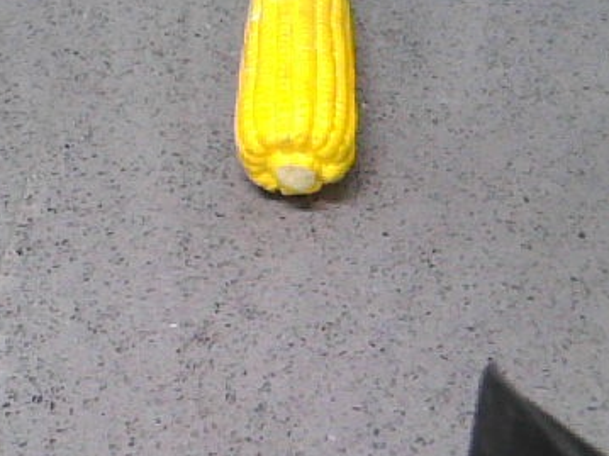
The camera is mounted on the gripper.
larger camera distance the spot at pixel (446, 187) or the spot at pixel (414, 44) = the spot at pixel (414, 44)
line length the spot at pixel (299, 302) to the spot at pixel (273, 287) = 0.5 in
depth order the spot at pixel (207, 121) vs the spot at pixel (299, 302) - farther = the spot at pixel (207, 121)
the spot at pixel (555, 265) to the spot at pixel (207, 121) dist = 6.5 in
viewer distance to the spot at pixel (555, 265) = 14.2 in
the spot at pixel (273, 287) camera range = 13.2 in
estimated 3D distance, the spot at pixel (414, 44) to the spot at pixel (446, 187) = 3.8 in
